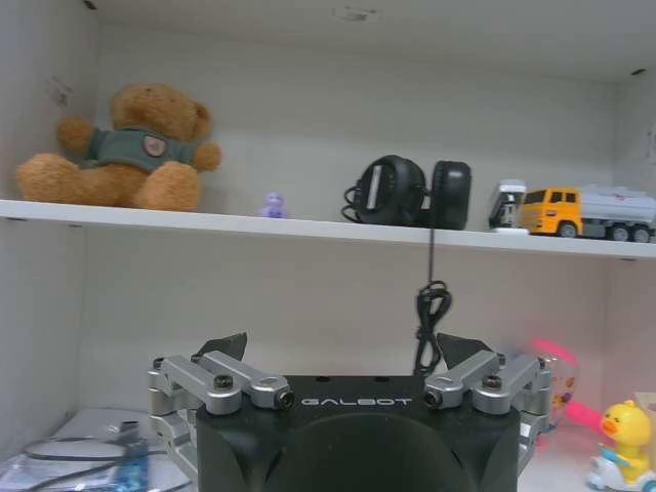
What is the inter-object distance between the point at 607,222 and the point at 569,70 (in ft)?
1.006

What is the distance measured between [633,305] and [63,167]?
0.910 metres

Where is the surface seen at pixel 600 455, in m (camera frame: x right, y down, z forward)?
(0.390, 0.292, 0.564)

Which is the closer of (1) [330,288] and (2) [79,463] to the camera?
(2) [79,463]

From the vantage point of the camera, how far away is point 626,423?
54.4 cm

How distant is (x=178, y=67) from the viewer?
2.241 feet

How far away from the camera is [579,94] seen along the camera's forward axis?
766mm

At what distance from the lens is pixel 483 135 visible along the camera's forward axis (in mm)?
747

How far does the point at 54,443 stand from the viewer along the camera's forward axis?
1.662 ft

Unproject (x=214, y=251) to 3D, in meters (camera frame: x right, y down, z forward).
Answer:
(-0.186, 0.005, 0.688)

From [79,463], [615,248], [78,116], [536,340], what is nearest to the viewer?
[79,463]

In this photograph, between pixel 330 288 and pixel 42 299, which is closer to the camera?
pixel 42 299

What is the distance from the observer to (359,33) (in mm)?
650

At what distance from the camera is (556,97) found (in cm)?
76.1

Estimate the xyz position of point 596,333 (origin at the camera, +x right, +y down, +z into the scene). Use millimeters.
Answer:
(523, 163, 767)

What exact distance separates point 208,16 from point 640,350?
91.3 cm

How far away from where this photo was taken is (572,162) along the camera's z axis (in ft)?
2.513

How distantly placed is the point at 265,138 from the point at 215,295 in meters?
0.285

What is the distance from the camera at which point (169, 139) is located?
0.592 m

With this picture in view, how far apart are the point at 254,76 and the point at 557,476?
79.3cm

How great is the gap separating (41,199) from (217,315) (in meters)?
0.325

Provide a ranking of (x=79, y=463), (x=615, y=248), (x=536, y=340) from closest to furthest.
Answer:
(x=79, y=463), (x=615, y=248), (x=536, y=340)

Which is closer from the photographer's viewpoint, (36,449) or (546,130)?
(36,449)
